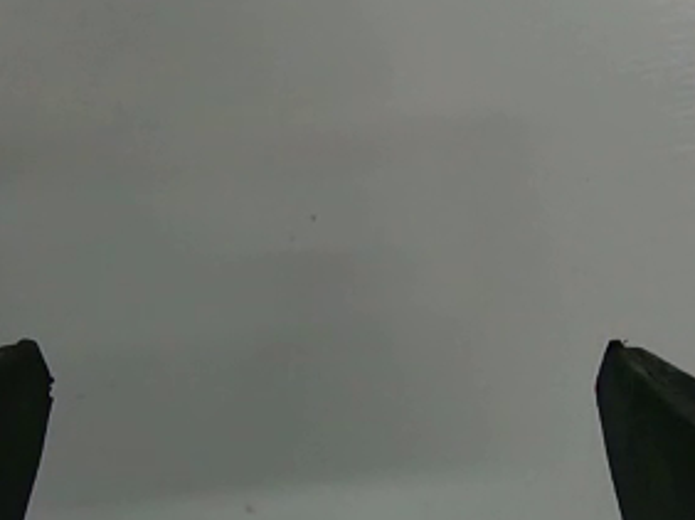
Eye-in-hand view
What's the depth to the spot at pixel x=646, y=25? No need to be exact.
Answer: 0.22 metres
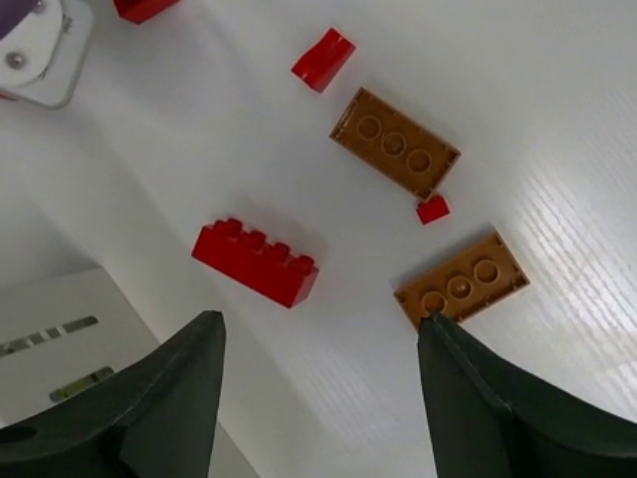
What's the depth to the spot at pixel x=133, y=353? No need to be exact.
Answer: 0.34 metres
